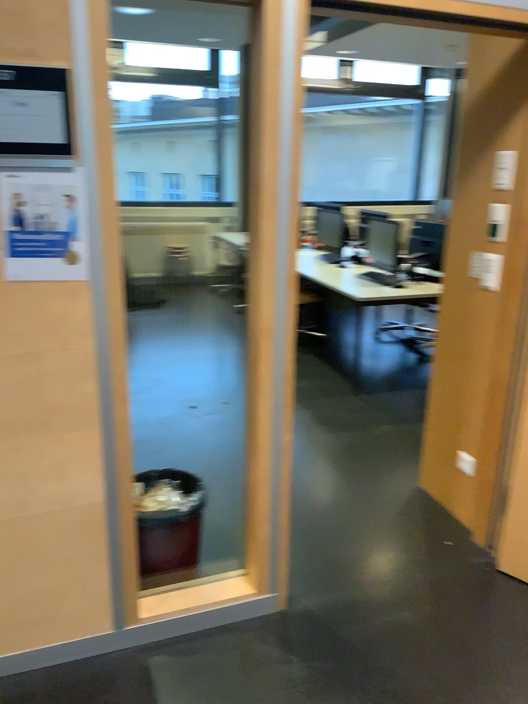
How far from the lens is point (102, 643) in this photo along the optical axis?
6.36 feet

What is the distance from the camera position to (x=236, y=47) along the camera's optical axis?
6.00ft

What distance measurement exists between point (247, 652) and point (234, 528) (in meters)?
0.57

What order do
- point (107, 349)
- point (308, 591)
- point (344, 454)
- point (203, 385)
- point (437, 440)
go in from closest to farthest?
1. point (107, 349)
2. point (308, 591)
3. point (437, 440)
4. point (344, 454)
5. point (203, 385)

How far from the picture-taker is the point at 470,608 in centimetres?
218

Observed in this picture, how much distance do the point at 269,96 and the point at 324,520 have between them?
1880 millimetres

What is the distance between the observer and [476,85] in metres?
2.37

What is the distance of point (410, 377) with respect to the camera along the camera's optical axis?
15.2 ft

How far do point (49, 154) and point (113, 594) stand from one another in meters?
1.38

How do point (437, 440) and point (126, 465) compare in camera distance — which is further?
point (437, 440)

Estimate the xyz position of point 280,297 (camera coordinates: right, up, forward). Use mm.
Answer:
(55, 148, 1827)

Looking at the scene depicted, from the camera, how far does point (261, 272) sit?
1.80 metres

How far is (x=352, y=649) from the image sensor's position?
1.98 meters

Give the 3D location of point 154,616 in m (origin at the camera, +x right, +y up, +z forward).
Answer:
(-0.38, -0.94, 2.02)

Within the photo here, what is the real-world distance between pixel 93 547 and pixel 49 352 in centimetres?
66

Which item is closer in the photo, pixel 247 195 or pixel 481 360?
pixel 247 195

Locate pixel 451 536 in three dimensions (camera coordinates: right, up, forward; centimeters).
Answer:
(83, -85, 259)

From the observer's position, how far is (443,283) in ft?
8.84

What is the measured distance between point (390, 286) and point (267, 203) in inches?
112

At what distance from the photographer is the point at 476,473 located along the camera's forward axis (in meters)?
2.50

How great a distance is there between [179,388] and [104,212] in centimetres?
275

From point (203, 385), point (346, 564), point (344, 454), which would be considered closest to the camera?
point (346, 564)
